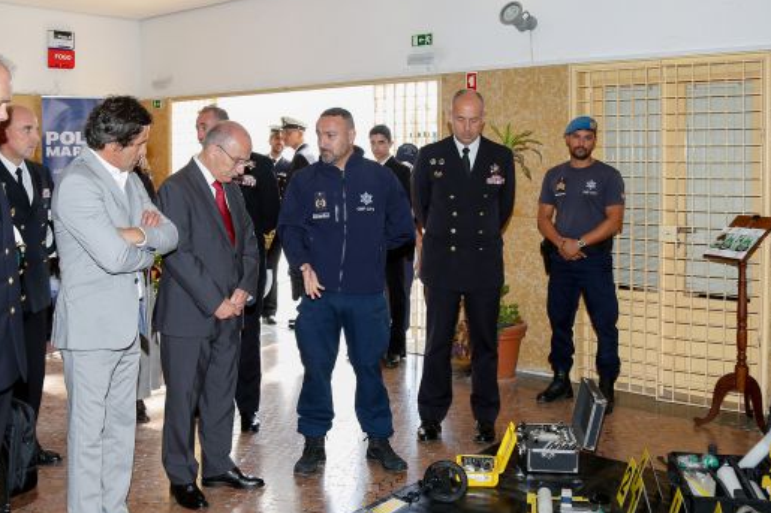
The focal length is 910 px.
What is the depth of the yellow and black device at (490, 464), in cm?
365.8
